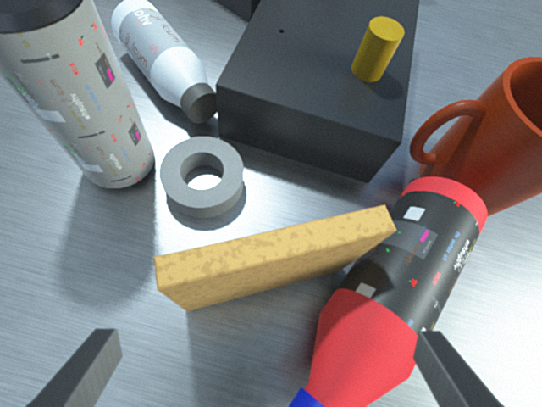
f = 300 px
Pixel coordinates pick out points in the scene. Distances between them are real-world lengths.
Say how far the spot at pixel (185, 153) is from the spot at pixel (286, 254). 13.4cm
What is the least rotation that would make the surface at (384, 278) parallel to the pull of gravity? 59°
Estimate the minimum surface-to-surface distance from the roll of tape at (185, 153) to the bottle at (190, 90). 1.8cm
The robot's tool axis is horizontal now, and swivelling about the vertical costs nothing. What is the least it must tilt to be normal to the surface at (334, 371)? 53°
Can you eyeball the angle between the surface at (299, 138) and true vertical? 0°
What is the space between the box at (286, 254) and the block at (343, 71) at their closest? 7.0cm
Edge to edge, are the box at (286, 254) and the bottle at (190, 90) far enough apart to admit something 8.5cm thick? yep
